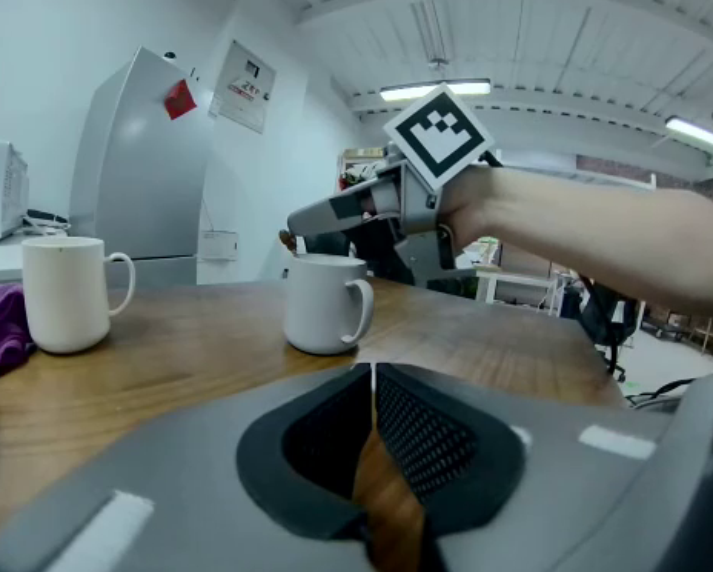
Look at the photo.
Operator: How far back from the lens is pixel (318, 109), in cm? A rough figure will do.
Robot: 222
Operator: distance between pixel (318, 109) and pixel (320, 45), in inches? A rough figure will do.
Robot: 29
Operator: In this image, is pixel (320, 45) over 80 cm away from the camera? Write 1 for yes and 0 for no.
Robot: 1
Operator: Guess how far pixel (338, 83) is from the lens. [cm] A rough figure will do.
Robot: 240
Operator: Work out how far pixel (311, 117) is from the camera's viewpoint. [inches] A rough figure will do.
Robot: 85
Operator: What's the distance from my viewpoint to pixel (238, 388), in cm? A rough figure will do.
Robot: 17
